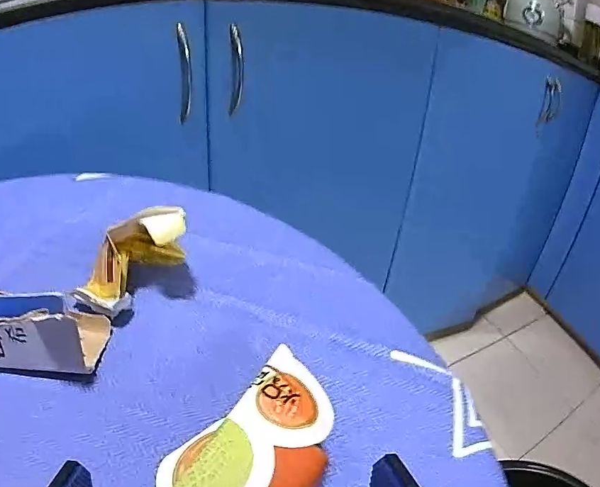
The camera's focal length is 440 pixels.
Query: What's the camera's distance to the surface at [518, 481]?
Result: Around 232mm.
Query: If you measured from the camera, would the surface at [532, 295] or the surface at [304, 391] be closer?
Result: The surface at [304, 391].
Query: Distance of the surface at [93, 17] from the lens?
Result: Around 371mm.
